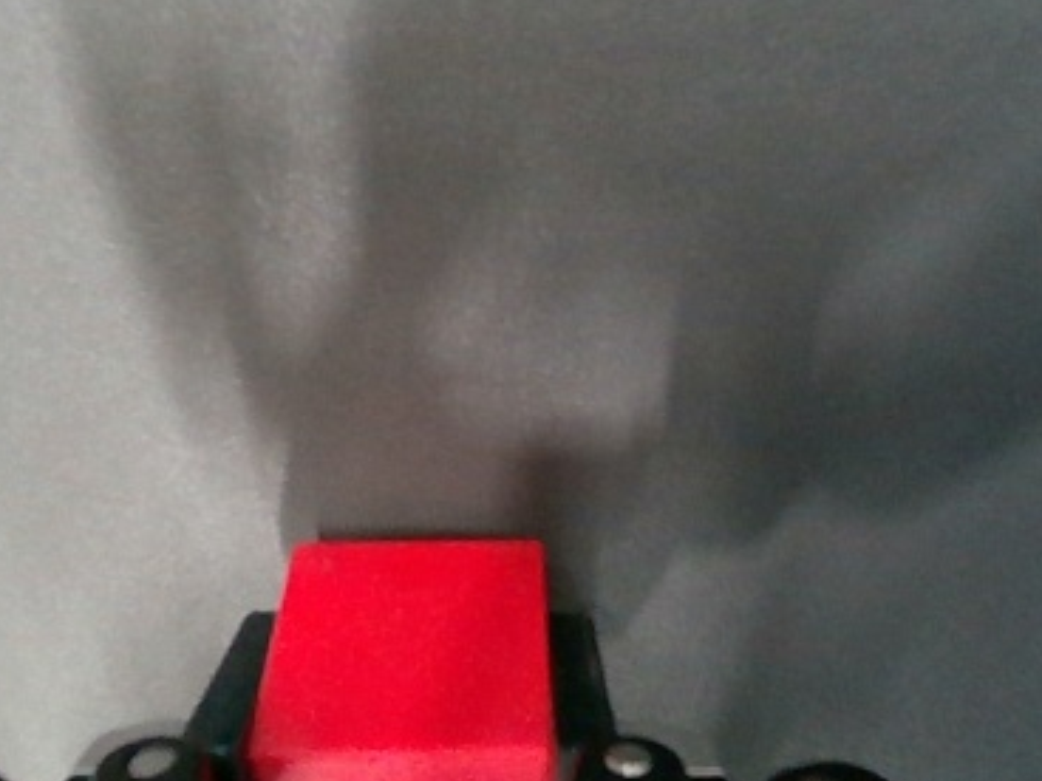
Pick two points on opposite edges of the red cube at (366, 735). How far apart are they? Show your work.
Actual size ≈ 3.4 cm
Edge pixels: (250, 735), (556, 735)
Size in the image = 556 - 250 = 306 px
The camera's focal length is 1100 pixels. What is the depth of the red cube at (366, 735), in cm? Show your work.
Distance = focal length * actual size / size in the image = 1100 * 3.4 / 306 = 12.2 cm
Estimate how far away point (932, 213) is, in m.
0.126
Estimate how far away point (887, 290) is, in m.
0.131
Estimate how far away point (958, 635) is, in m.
0.155
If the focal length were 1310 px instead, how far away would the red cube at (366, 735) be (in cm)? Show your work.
Distance = focal length * actual size / size in the image = 1310 * 3.4 / 306 = 14.6 cm
